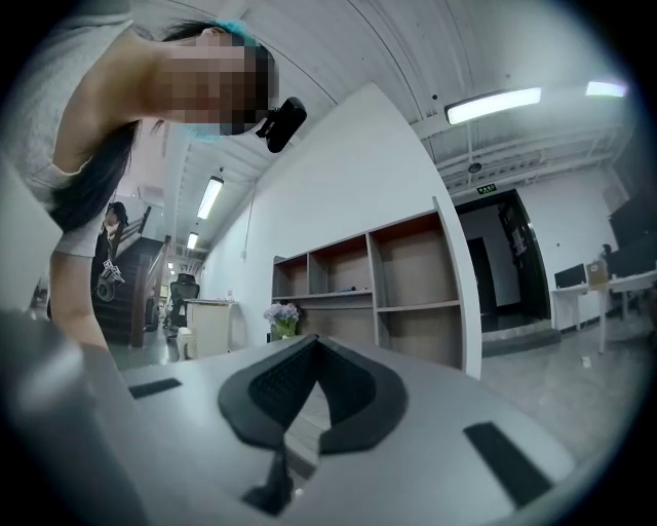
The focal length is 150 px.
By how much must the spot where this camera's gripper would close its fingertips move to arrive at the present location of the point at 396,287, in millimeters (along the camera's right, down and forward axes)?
(276, 44, 458)

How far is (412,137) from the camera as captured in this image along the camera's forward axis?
0.641m

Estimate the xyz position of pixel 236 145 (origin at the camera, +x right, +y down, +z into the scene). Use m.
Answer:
(-1.140, -1.477, 1.523)

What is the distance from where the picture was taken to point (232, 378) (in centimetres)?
5.1

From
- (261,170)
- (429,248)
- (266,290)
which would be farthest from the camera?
(261,170)

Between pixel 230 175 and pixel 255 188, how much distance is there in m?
0.468

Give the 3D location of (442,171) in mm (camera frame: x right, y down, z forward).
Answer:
(1729, -1357, 1796)

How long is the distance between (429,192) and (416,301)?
45.6cm

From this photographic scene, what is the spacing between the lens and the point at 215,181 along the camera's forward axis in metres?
1.625

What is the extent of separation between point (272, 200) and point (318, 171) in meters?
0.672

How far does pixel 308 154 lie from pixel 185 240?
15.664ft

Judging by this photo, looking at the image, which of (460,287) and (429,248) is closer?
(460,287)

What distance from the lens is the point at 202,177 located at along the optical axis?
73.39 inches

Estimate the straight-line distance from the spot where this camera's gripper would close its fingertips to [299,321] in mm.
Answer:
829

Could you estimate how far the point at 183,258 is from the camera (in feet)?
13.913

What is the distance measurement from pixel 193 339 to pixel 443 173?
143.11 inches

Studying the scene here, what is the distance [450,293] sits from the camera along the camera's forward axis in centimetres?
43.9

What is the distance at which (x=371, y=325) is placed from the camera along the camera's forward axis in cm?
60.4

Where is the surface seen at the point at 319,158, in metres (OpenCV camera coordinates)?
(-0.058, -0.843, 1.128)

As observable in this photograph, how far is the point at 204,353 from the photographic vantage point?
1.008m

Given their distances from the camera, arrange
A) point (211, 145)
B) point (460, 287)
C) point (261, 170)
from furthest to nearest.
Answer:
point (261, 170)
point (211, 145)
point (460, 287)

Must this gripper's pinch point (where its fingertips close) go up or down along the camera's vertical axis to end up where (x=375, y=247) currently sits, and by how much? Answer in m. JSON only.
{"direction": "up", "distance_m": 0.111}

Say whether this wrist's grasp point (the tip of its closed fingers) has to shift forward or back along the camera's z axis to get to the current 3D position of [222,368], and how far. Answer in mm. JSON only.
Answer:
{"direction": "back", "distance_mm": 51}

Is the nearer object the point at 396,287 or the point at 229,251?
the point at 396,287

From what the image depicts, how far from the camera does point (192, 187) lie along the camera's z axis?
1.997 m

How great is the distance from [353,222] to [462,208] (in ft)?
10.507

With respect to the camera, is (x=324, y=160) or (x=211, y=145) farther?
(x=211, y=145)
